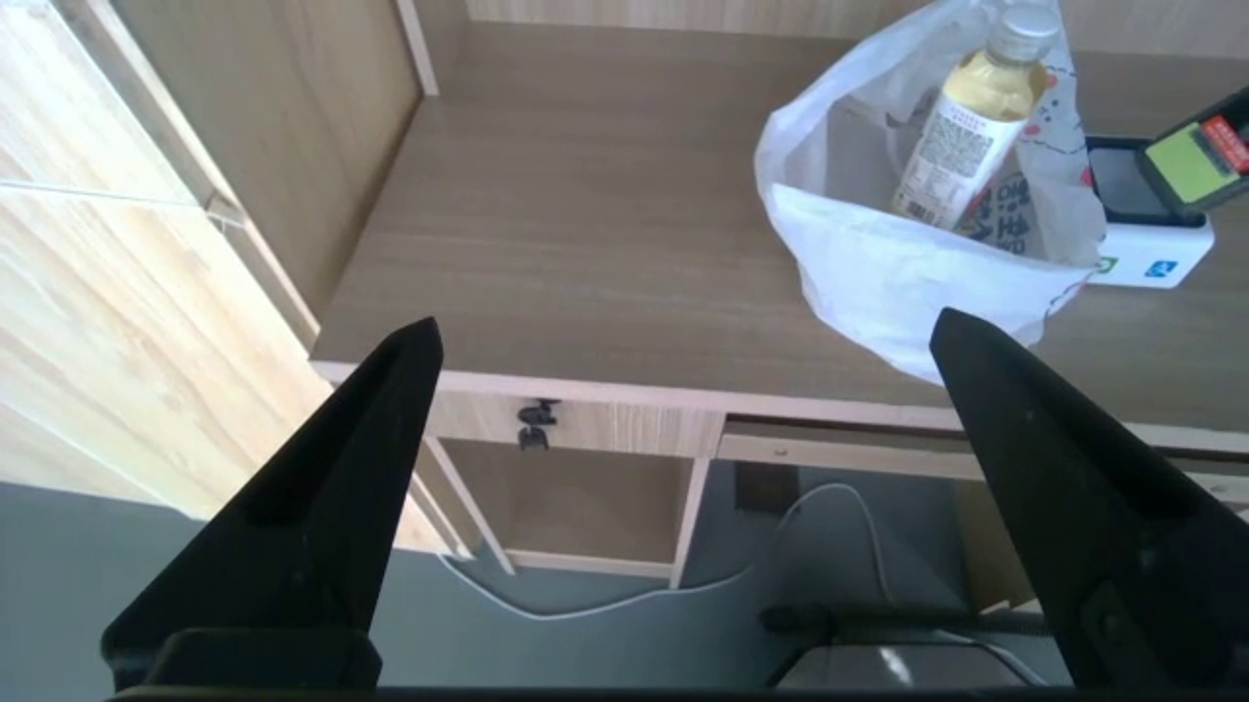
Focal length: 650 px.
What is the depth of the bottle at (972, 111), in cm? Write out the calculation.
Real span: about 6.0 cm
Opposite edges: (942, 94), (1016, 137)
Span in pixels = sqrt((1016 - 942)^2 + (137 - 94)^2) = 86 px
Depth = focal length * real span / span in pixels = 650 * 6.0 / 86 = 45.3 cm
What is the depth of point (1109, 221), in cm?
48.8
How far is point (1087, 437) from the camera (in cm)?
9.2
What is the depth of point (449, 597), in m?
1.081
